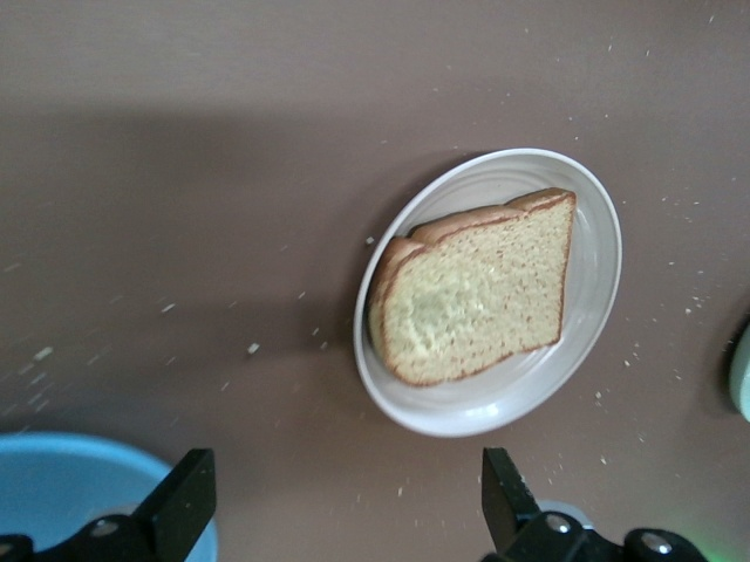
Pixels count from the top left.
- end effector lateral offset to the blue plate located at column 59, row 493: Left by 165 mm.
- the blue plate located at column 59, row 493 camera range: 246 mm.
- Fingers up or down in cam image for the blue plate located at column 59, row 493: Down.
